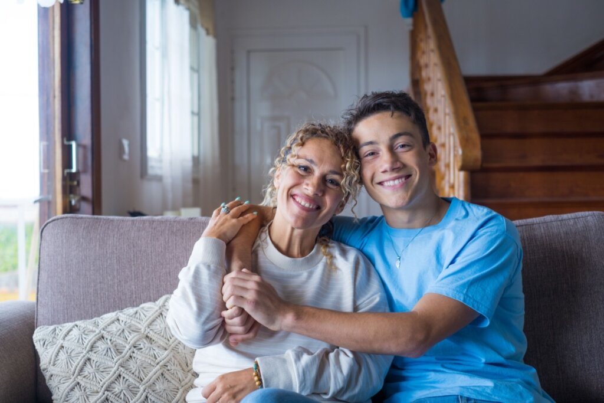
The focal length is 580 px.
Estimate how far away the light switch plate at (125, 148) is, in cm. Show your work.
Opposite edges: (124, 138), (125, 161)
True size ≈ 12.2 cm
Apparent size = √((125 − 124)² + (161 − 138)²) = 23 px
Distance = focal length × true size ÷ apparent size = 580 × 12.2 ÷ 23 = 307.7 cm
